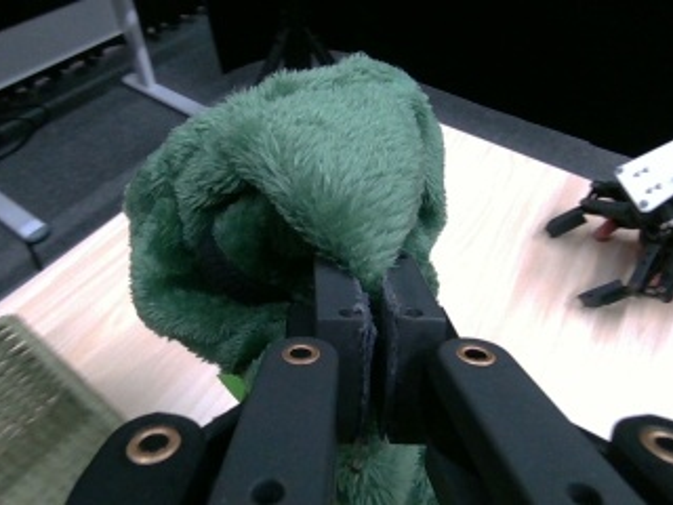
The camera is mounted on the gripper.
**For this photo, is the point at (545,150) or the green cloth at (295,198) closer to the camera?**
green cloth at (295,198)

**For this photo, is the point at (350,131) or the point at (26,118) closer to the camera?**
point at (350,131)

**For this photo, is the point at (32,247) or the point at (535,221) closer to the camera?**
point at (535,221)

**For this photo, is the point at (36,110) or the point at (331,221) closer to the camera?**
point at (331,221)

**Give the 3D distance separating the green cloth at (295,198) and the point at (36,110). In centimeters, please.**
208.3

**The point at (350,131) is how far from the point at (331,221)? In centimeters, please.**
2.0

